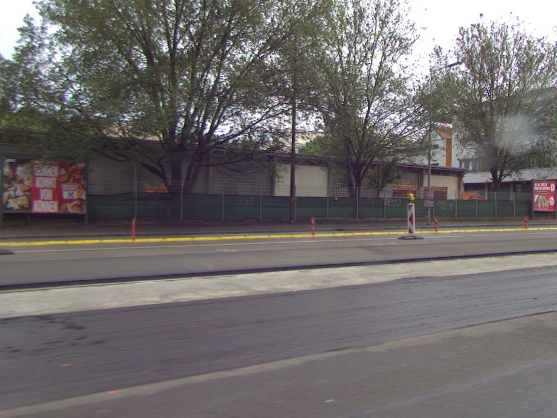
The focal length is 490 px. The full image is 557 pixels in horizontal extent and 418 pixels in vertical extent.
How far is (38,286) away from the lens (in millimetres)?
7601

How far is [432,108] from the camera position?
3550cm

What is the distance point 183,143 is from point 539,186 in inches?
1299

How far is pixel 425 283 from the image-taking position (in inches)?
338

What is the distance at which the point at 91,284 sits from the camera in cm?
787

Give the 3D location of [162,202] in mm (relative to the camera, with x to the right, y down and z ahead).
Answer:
(-6345, -337, 26735)

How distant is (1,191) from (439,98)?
2480cm

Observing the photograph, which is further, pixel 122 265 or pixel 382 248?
pixel 382 248

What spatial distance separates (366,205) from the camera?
3404cm

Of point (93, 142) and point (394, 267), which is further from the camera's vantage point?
point (93, 142)

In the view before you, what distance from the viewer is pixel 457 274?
965cm

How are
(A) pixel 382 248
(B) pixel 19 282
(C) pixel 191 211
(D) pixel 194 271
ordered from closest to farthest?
(B) pixel 19 282 < (D) pixel 194 271 < (A) pixel 382 248 < (C) pixel 191 211

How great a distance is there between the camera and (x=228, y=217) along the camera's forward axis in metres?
28.7

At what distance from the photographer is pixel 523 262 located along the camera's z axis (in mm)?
11292

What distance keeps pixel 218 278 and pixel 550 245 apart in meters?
11.3

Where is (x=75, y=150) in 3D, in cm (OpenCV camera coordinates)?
(-895, -248, 2153)

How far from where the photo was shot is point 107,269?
29.1 feet

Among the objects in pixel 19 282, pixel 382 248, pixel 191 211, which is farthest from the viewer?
pixel 191 211

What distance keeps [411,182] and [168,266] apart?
3709 centimetres

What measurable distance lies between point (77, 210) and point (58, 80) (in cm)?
629

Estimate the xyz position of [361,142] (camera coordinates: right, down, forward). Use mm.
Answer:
(6127, -4710, 35470)

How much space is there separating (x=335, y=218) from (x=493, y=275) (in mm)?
22413

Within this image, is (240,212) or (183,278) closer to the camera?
(183,278)
